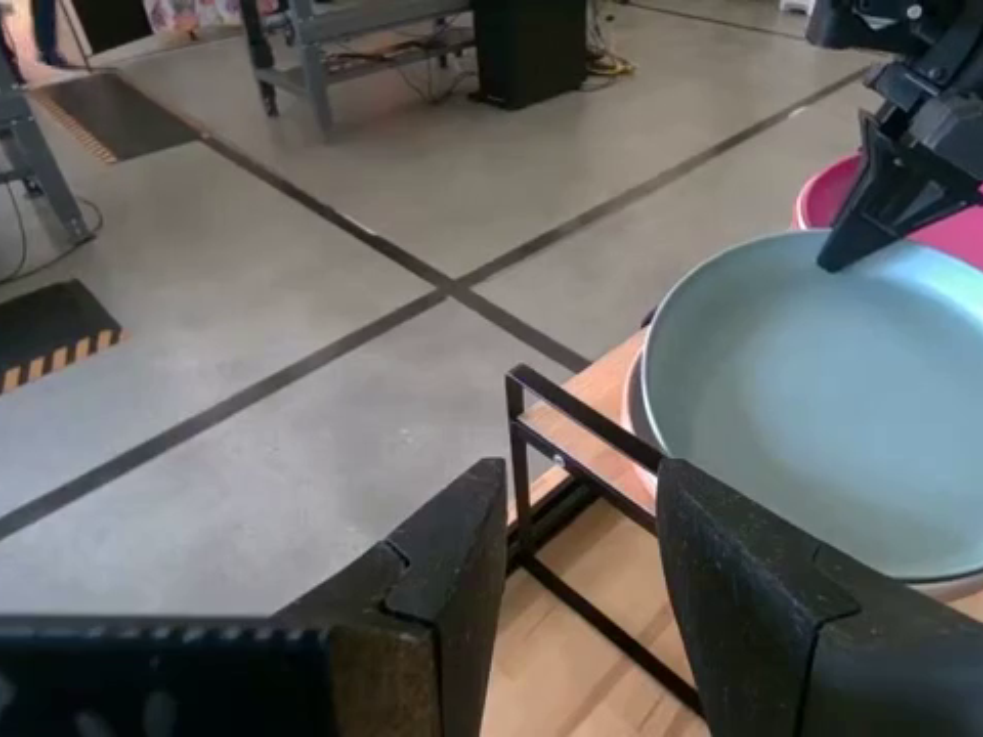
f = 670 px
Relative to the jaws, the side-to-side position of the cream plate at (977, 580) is 0.16 m to the right.
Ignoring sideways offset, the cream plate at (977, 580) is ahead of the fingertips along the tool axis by 0.11 m.
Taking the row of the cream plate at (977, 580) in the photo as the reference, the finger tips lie above it.
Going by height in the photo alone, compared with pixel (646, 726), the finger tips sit higher.
